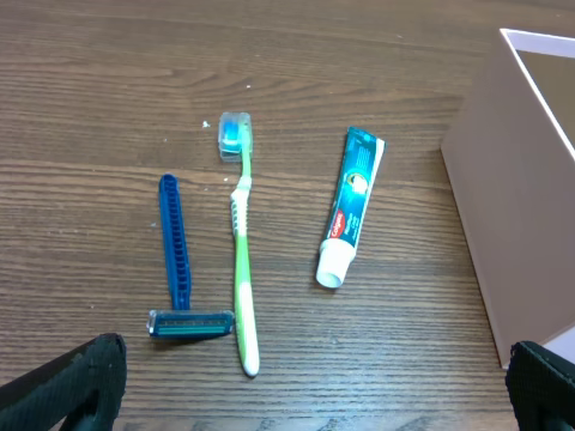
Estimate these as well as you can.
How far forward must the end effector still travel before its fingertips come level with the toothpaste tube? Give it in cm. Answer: 15.5 cm
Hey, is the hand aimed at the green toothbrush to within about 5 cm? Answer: no
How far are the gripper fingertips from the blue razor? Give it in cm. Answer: 14.6 cm
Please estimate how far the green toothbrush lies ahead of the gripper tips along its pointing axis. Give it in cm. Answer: 12.5 cm
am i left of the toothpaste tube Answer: yes
